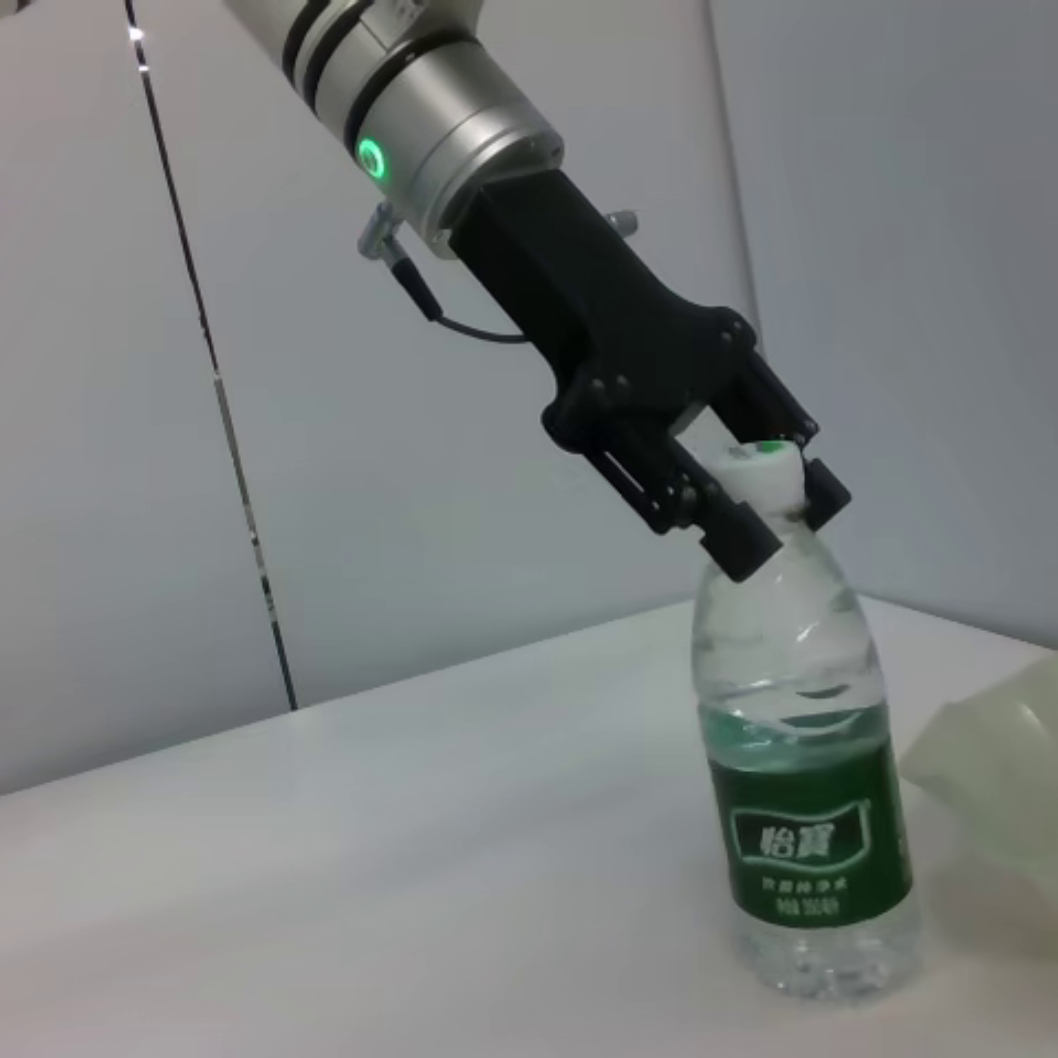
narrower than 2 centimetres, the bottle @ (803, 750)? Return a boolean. False
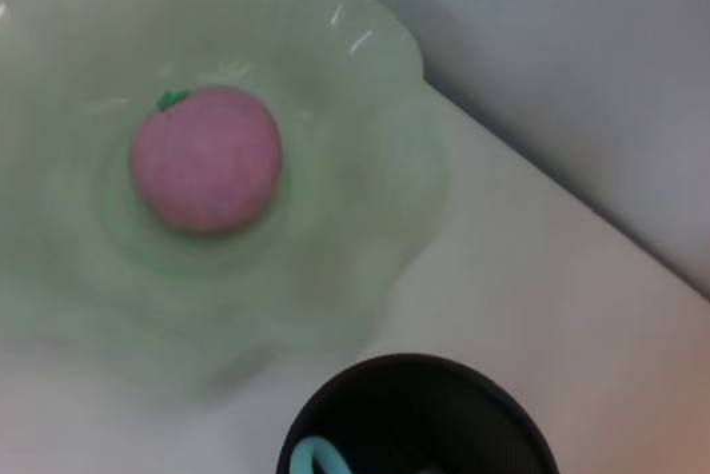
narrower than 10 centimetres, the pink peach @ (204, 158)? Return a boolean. True
